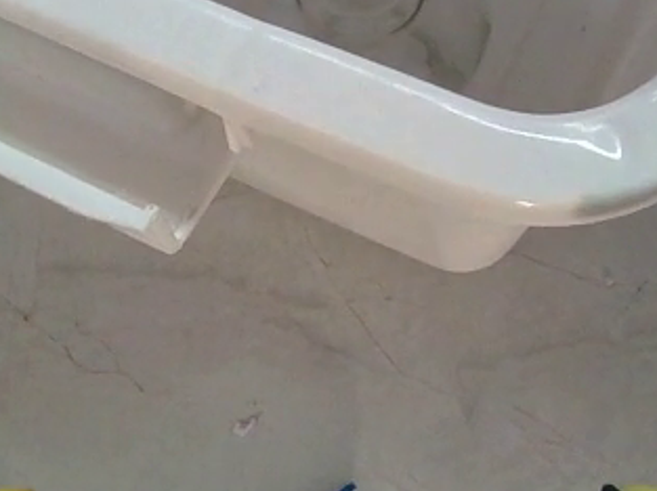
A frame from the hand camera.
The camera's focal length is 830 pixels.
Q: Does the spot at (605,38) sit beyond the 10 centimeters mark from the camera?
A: Yes.
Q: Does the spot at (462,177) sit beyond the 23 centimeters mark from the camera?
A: No.
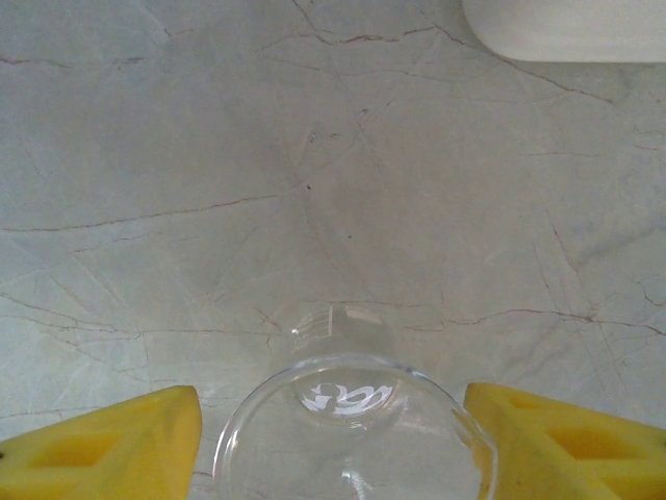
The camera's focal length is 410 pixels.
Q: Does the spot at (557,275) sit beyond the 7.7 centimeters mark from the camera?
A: Yes.
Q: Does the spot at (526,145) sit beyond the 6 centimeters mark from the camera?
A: Yes.
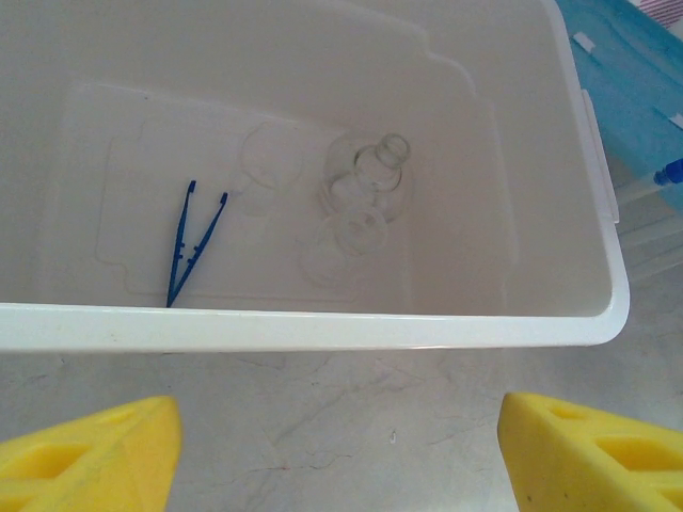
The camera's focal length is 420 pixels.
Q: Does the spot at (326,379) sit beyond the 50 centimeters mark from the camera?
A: No.
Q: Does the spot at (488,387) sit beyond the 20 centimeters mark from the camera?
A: Yes.
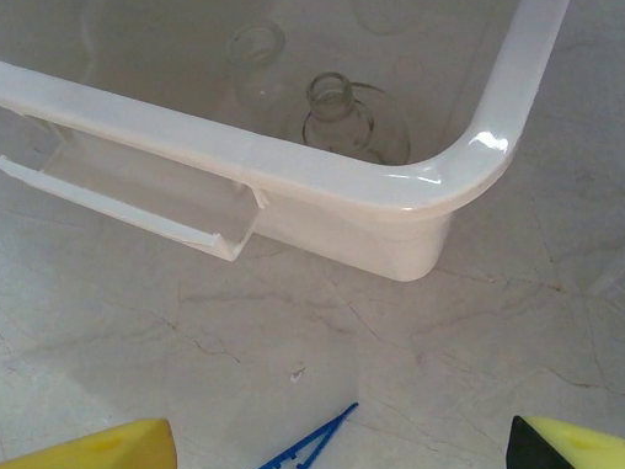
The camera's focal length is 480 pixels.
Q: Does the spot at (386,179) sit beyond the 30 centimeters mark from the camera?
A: No.
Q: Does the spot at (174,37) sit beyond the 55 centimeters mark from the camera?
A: No.
